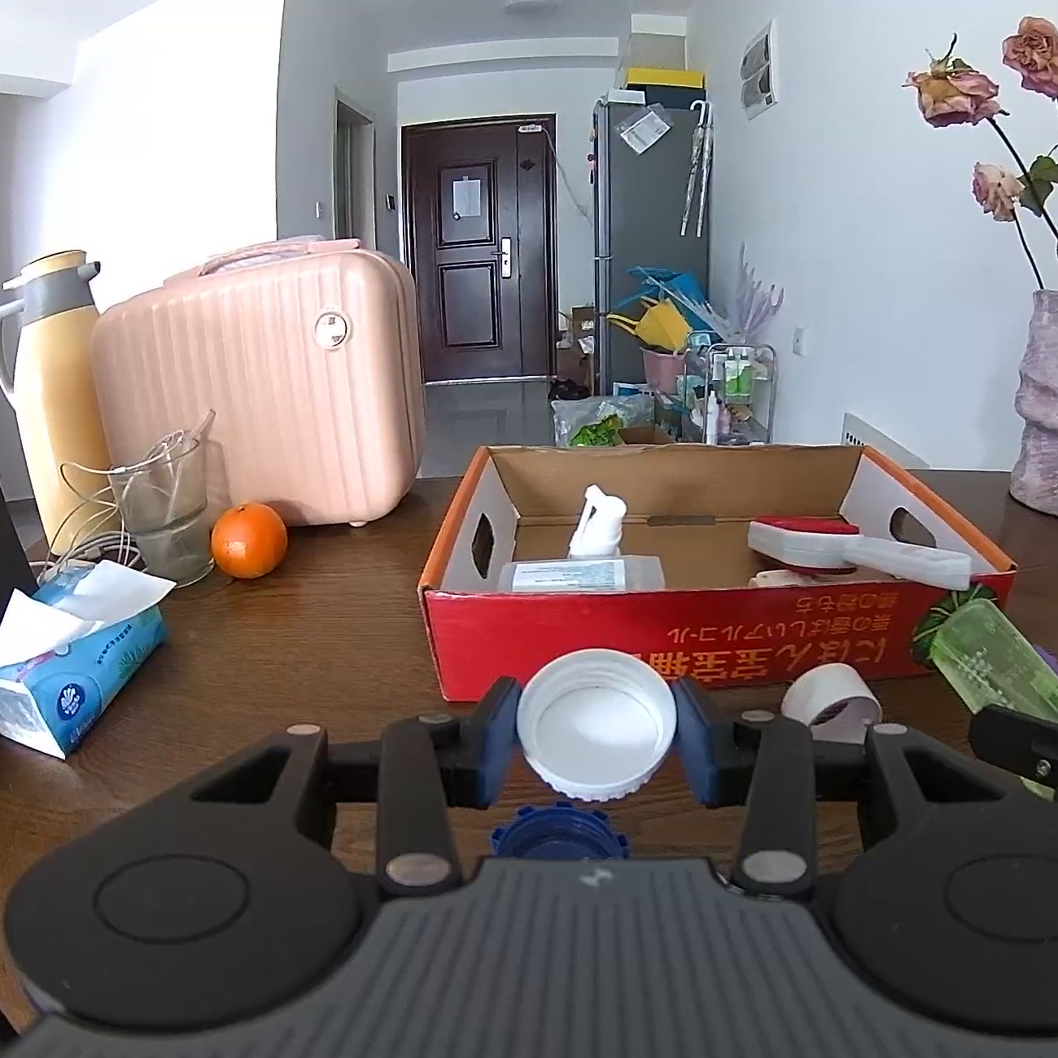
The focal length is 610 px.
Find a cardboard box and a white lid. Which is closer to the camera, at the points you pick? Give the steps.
Cardboard box: at (694, 501), depth ≈ 50.7 cm
White lid: at (595, 718), depth ≈ 13.9 cm
Compare the depths: 13.9 < 50.7
Closer to the camera: white lid
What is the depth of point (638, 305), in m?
2.74
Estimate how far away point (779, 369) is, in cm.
200.3
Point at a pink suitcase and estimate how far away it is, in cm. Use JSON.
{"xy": [297, 339], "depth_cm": 41.6}
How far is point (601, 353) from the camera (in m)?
3.06
